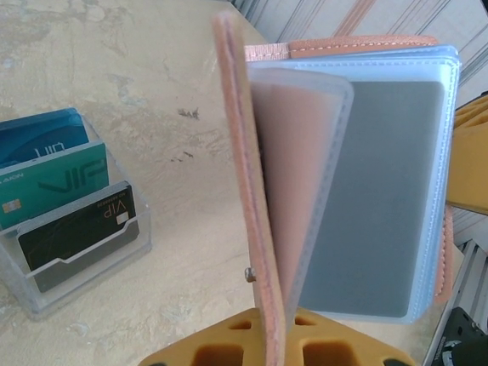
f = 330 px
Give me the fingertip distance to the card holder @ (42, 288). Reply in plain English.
228 millimeters from the fingertips.
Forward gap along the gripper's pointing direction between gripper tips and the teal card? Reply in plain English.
150 millimeters forward.
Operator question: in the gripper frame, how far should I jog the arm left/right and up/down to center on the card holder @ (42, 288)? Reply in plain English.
You'd move 170 millimeters left and 94 millimeters down.
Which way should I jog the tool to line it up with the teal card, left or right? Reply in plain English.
For the teal card, it's left.
